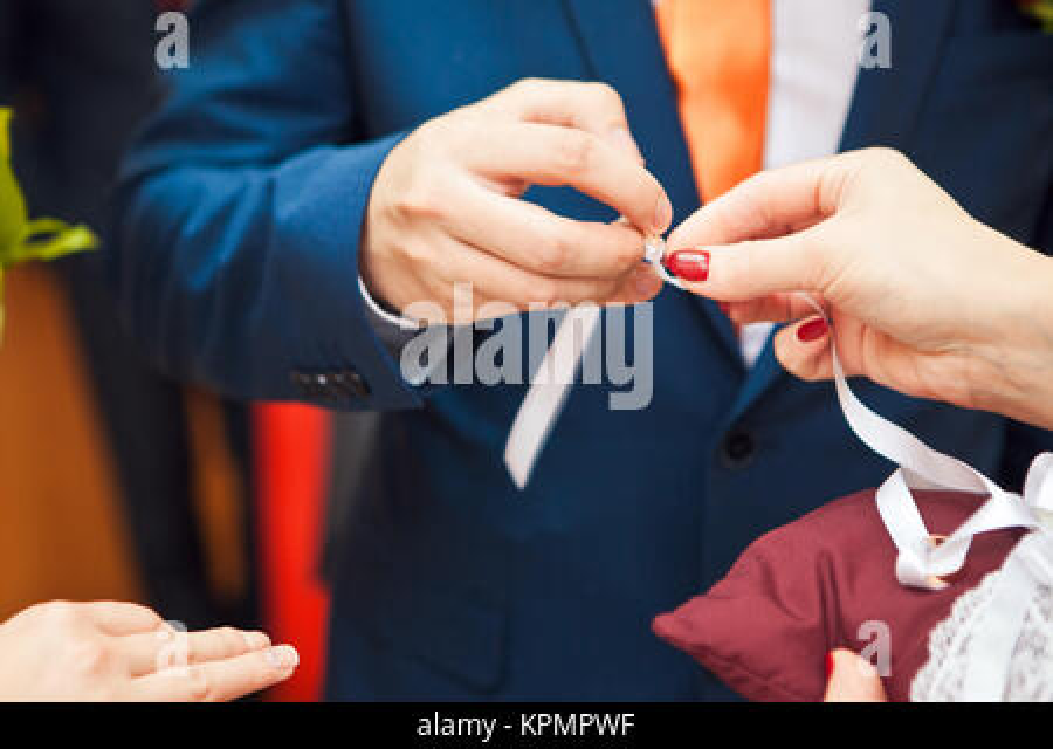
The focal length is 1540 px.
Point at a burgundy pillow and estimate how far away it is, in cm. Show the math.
Pixel: (822, 598)
Opposite edges: (682, 649), (1019, 532)
Size in pixels = sqrt((1019 - 682)^2 + (649 - 532)^2) = 357 px
Real size: about 11.5 cm
Depth = focal length * real size / size in pixels = 1540 * 11.5 / 357 = 49.6 cm
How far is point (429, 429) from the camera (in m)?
0.701
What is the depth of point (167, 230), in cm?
68.7
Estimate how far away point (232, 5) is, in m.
0.694
